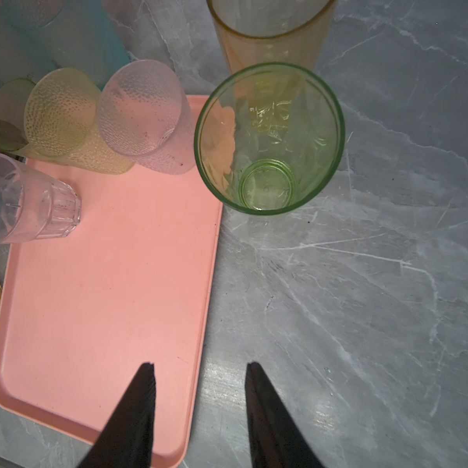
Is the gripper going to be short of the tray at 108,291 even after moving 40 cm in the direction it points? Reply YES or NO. NO.
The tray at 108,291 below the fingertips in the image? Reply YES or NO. NO.
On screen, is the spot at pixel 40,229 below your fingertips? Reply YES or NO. NO.
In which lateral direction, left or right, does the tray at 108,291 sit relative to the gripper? Left.
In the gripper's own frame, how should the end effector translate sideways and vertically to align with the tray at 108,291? 11.9 cm to the left; 11.6 cm down.
